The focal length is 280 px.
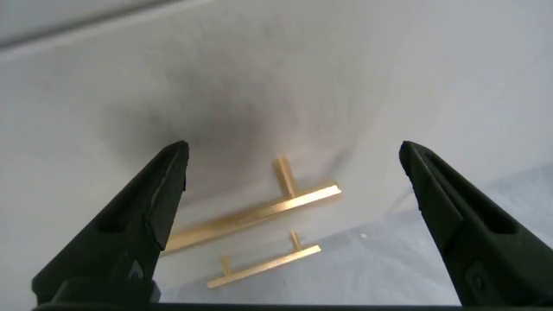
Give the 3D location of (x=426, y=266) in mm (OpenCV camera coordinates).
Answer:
(292, 218, 540)

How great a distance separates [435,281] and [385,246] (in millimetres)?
104

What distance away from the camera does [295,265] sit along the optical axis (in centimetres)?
57.4

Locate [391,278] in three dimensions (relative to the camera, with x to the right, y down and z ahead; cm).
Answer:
(22.3, 23.9, 53.6)

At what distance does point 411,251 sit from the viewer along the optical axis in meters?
0.551

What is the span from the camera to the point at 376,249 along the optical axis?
0.561 metres

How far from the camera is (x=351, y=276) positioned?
0.551 meters

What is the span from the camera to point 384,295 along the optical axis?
0.529 metres

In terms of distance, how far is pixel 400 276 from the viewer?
0.535 metres

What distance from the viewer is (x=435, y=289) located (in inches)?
20.60

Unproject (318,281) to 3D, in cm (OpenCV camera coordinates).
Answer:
(8.6, 25.3, 55.7)

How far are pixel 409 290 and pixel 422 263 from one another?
0.058 metres

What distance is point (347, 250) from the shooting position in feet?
1.877

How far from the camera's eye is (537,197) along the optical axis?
0.579 meters
